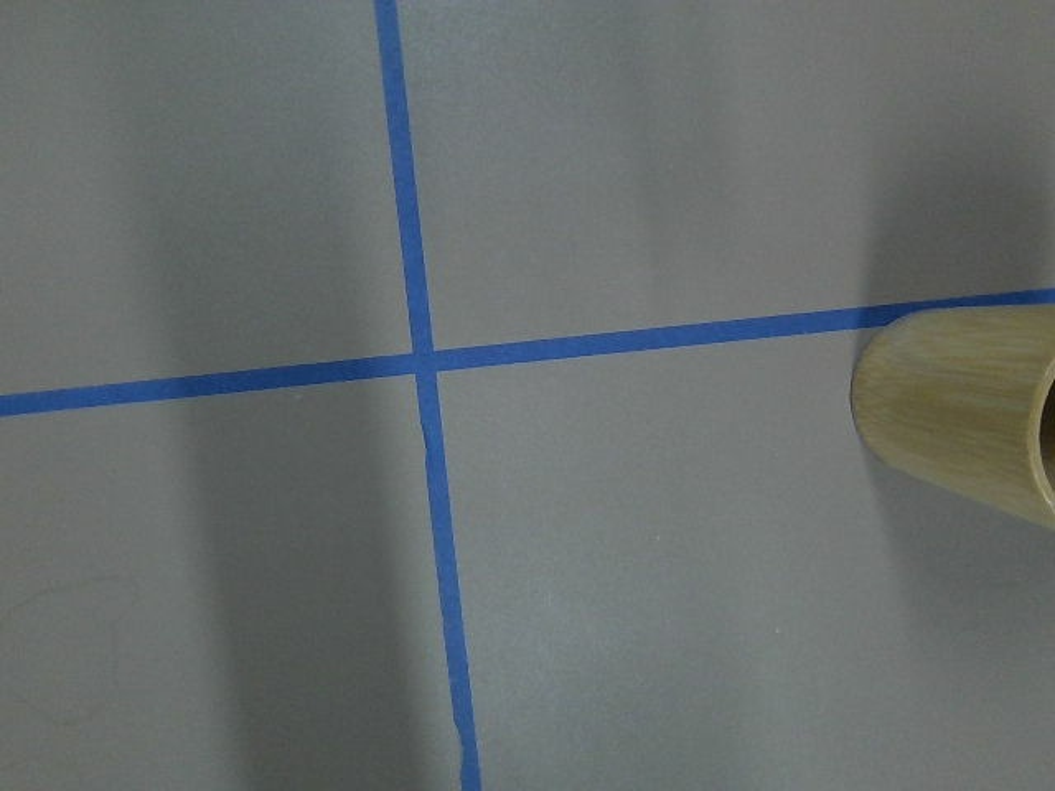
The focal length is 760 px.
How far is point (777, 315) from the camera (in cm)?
36.1
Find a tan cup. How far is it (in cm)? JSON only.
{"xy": [950, 394], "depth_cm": 29.2}
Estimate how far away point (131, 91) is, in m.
0.352
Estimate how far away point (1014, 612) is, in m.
0.378
